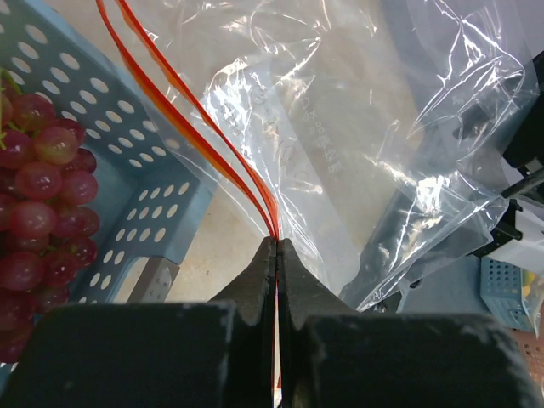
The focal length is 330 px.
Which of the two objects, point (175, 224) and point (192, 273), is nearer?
point (175, 224)

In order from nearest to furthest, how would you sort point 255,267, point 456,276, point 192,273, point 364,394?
point 364,394
point 255,267
point 192,273
point 456,276

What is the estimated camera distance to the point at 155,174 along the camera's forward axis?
215 mm

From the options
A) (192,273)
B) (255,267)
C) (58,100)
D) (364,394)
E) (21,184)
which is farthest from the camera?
(192,273)

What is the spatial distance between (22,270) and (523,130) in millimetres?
334

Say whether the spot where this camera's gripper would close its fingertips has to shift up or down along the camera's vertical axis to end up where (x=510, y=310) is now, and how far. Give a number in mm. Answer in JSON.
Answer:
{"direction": "down", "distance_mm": 232}

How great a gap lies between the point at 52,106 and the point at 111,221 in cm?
7.9

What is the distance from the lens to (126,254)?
184 mm

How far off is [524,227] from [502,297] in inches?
18.97

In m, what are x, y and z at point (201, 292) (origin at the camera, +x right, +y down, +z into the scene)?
(-0.060, 0.071, 0.267)

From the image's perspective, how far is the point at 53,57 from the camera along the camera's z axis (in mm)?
150

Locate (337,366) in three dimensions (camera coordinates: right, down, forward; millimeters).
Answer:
(6, 15, 31)

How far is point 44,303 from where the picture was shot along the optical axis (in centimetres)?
16.3

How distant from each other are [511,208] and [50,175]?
0.477 m

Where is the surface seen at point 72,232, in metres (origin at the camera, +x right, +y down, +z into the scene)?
(-0.106, 0.014, 0.171)

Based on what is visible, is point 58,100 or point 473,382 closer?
point 473,382

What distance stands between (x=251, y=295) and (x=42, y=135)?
137mm

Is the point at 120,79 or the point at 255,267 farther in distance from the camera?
the point at 120,79

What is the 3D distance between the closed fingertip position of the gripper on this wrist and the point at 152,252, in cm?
6.6

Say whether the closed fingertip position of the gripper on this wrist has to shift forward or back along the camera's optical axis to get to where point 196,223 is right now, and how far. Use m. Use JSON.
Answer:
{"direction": "forward", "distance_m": 0.024}

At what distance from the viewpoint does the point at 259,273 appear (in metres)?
0.103

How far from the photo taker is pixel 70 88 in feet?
0.545

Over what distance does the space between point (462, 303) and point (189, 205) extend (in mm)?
761

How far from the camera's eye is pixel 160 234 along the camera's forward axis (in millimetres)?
173

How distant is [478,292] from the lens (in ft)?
2.728

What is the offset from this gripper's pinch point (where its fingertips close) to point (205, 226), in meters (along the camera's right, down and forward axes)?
(-0.060, -0.001, 0.126)

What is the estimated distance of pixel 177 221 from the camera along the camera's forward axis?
0.169 m
